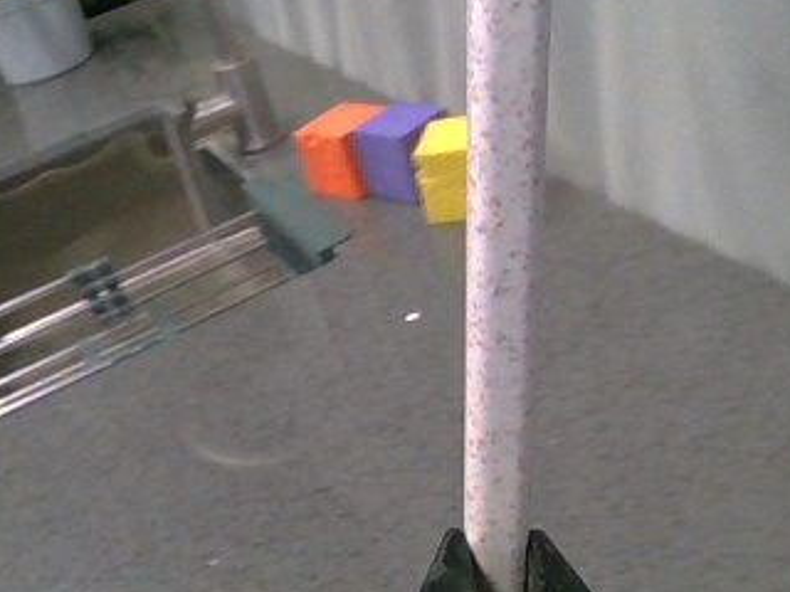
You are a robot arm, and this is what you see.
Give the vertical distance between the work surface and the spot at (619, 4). 14.7 centimetres
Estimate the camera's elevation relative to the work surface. 34.0 centimetres
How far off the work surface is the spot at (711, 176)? 4.8 centimetres
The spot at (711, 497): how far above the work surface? 0.0 centimetres
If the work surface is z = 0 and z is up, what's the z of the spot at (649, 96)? 8.9 centimetres
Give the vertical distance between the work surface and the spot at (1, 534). 0.0 centimetres
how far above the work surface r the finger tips 26.6 centimetres
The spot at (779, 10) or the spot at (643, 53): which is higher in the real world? the spot at (779, 10)
